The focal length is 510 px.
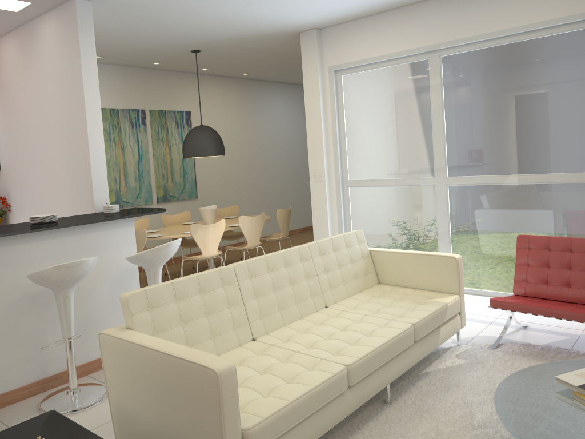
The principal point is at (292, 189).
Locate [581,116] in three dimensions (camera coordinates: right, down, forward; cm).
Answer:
(266, -67, 465)

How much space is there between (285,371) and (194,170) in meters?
6.35

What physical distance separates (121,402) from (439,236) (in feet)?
13.1

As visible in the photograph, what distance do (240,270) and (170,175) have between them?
5347 mm

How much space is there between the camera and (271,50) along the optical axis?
7.42 meters

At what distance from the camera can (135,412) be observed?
2531 mm

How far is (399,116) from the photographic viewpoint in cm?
584

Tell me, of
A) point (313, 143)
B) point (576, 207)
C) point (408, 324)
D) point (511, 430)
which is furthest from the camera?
point (313, 143)

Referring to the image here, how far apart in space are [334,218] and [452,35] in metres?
2.57

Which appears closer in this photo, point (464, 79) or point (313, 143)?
point (464, 79)

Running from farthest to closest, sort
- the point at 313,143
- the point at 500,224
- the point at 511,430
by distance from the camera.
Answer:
1. the point at 313,143
2. the point at 500,224
3. the point at 511,430

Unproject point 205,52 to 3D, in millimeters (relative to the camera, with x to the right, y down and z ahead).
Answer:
(-1245, -1966, 7274)

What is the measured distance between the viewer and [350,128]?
6280mm

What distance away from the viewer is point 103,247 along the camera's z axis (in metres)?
4.11

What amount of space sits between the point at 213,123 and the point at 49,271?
6070 mm

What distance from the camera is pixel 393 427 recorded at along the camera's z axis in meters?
2.90

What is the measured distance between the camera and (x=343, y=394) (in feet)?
9.02

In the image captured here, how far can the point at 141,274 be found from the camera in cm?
771

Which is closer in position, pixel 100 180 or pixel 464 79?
pixel 100 180

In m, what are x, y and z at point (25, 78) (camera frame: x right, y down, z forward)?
(-2.86, -1.20, 5.42)

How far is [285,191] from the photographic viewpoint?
10569mm

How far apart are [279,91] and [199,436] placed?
347 inches

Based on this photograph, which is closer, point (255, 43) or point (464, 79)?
point (464, 79)
